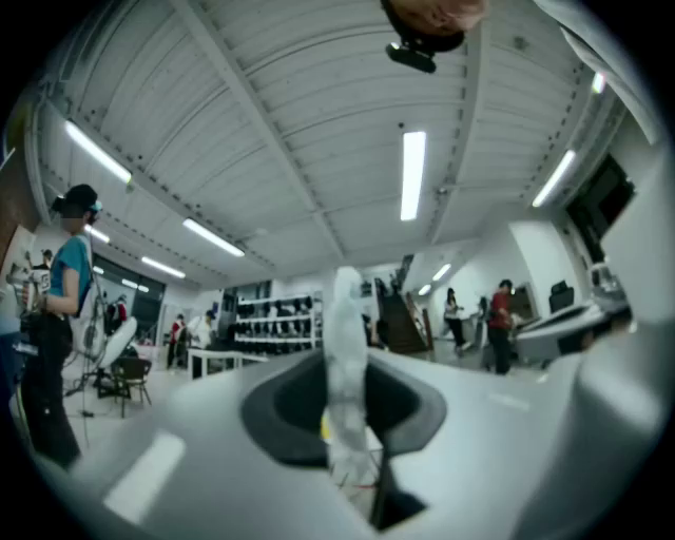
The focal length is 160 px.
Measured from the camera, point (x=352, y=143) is 1.45 m away.
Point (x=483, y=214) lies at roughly 2.47 m from the camera.
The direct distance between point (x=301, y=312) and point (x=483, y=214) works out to 4.19 m.
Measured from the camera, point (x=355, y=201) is 2.19 m away.
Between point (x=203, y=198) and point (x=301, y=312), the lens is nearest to point (x=203, y=198).
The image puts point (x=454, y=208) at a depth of 2.38 m.
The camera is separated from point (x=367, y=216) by 2.58 m.
